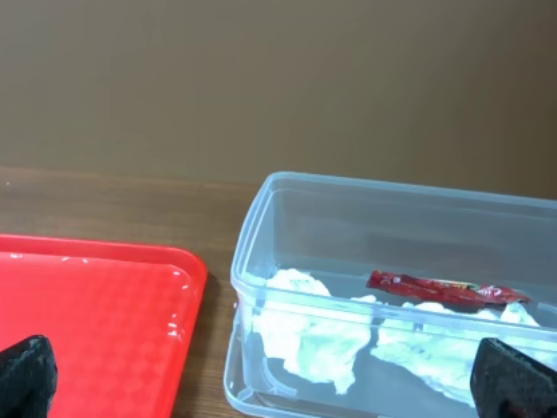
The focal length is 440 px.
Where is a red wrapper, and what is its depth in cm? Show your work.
Pixel: (426, 288)
Endpoints: (369, 281), (525, 301)
Size in the image = √((525 − 369)² + (301 − 281)²) = 157 px
Physical size ≈ 13.7 cm
Depth = focal length × physical size ÷ size in the image = 440 × 13.7 ÷ 157 = 38.4 cm
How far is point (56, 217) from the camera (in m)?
0.520
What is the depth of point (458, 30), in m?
0.521
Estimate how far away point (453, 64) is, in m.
0.540
